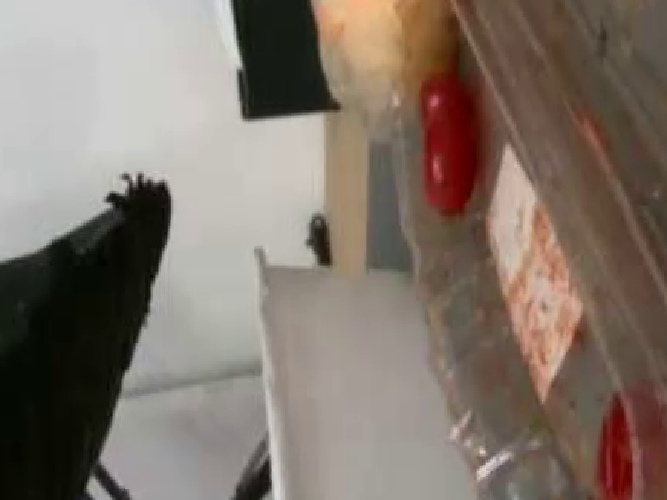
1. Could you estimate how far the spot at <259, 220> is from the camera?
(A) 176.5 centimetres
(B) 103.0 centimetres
B
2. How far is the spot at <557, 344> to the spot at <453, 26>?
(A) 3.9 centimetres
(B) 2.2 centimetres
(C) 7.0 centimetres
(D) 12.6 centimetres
D
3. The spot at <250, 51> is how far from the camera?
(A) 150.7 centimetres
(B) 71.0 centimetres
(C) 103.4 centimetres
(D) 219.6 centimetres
B
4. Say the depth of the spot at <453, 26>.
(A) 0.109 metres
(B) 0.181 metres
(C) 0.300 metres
C
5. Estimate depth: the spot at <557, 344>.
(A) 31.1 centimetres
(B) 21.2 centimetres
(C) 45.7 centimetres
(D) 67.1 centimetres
B
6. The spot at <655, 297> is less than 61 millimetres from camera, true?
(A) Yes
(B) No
B
